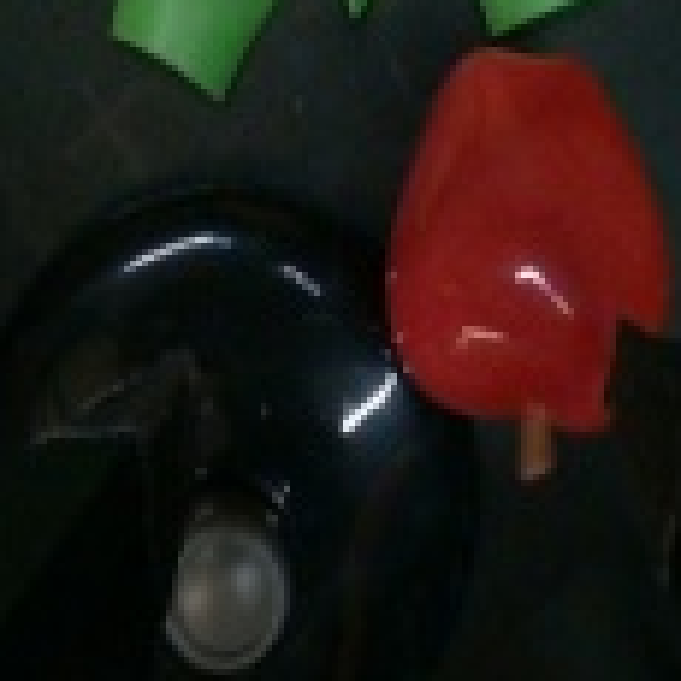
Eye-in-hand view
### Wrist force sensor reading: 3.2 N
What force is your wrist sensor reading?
My wrist force sensor reads 3.2 N.

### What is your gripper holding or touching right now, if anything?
Nothing that I can see.

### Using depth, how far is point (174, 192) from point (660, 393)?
~0.103 m.

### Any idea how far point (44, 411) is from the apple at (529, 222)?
~0.103 m.

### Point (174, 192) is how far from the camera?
~0.189 m.

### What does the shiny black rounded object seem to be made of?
Glossy plastic or glazed ceramic.

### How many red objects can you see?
I can see one red object.

